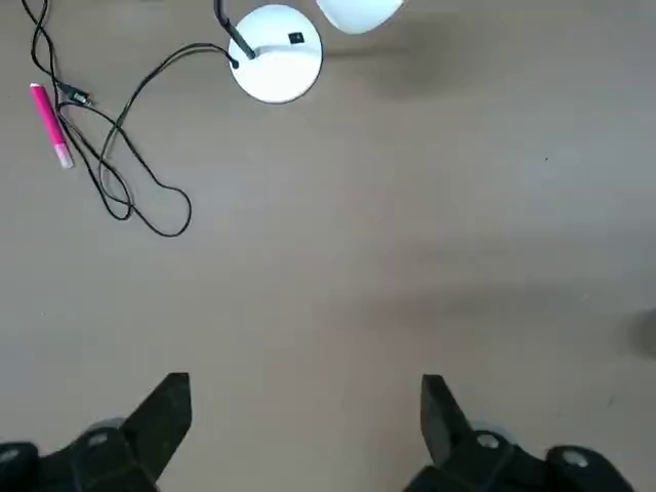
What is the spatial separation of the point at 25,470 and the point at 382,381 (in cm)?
59.2

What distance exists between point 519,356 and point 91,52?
818 millimetres

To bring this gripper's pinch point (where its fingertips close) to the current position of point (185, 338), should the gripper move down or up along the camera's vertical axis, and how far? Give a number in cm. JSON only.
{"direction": "down", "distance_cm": 9.1}

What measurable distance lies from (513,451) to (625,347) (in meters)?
0.685

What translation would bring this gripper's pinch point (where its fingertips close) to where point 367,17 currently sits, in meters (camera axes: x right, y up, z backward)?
(0.042, 0.260, -0.197)

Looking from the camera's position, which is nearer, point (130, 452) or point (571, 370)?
point (130, 452)

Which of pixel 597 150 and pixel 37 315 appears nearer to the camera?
pixel 597 150

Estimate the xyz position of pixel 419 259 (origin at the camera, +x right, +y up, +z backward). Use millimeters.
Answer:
(140, -13, -619)

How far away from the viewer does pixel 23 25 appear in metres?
0.606

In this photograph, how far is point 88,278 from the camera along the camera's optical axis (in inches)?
25.17

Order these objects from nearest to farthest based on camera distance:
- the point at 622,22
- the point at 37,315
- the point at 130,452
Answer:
the point at 130,452 → the point at 622,22 → the point at 37,315

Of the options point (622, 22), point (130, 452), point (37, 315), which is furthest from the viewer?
point (37, 315)

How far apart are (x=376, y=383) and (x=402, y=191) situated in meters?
0.309

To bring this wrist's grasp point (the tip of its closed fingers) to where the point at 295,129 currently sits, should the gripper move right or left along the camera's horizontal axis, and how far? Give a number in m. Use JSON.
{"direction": "left", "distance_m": 0.044}

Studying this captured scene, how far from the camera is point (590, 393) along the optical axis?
0.630 metres

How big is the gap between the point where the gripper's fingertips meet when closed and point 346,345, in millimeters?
491

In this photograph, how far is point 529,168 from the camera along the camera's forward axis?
0.601 meters

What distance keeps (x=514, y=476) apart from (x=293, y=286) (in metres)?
0.550

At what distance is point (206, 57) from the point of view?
0.602 m

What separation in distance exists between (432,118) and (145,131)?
44.3 centimetres

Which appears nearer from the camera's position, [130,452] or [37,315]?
[130,452]

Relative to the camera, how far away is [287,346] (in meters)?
0.639

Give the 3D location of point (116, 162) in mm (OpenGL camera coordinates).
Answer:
(-336, 140, -621)

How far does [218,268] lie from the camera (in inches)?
24.84

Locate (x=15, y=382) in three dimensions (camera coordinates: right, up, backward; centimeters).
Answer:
(-52.5, -21.9, -66.0)

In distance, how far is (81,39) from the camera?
60.6cm

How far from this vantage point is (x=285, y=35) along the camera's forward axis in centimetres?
57.9
